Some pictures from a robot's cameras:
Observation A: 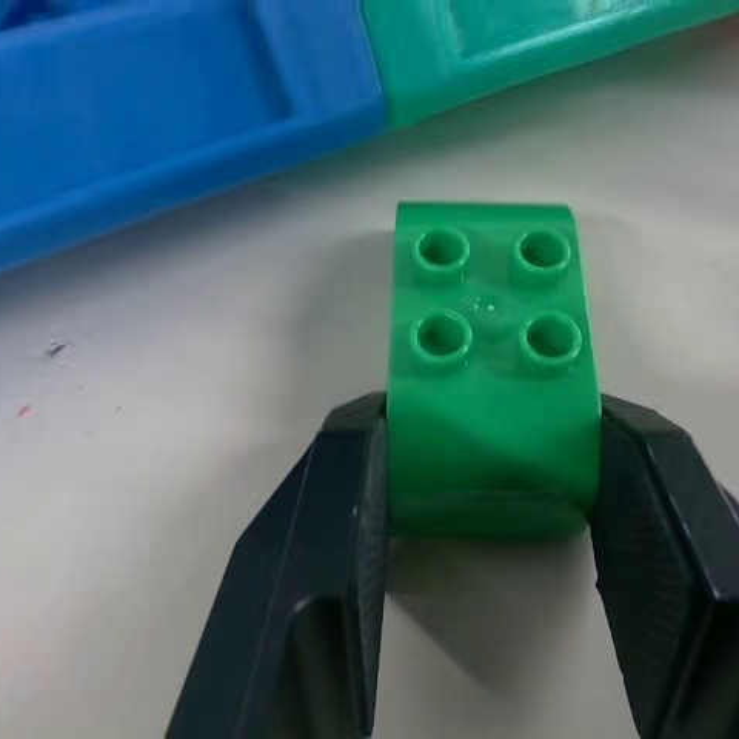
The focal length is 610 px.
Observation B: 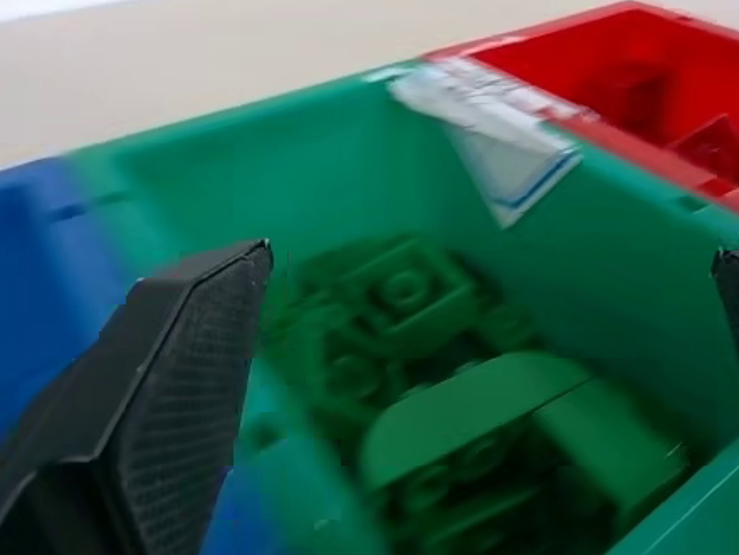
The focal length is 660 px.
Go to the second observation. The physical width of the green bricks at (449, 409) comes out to 5.0 cm.
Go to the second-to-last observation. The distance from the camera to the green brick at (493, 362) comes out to 9.0 cm.
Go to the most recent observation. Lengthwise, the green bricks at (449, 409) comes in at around 7.1 cm.
